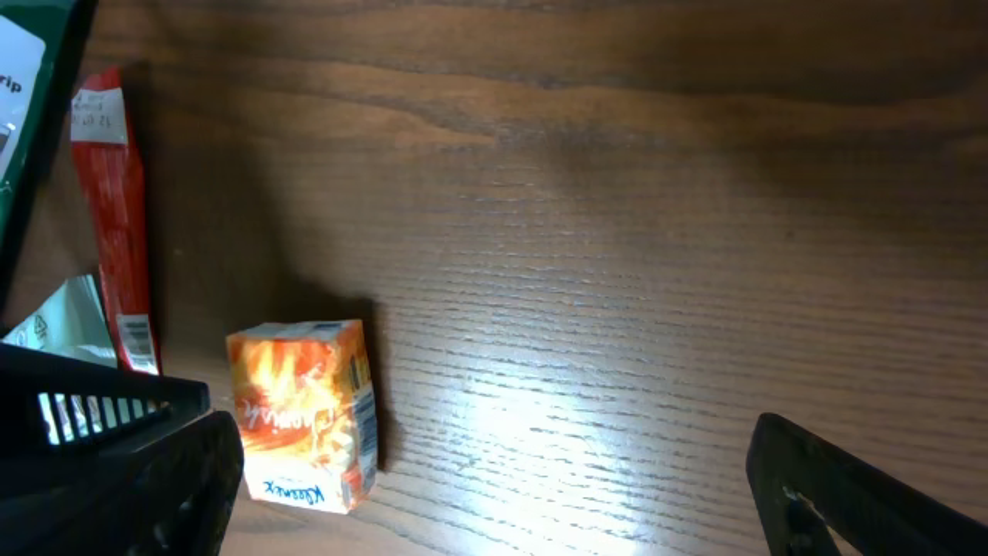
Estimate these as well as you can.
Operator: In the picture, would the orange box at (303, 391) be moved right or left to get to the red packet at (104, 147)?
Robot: left
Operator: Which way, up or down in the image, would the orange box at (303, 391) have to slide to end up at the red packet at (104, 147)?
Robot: up
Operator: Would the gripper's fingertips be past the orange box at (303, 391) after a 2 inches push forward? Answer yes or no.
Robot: no
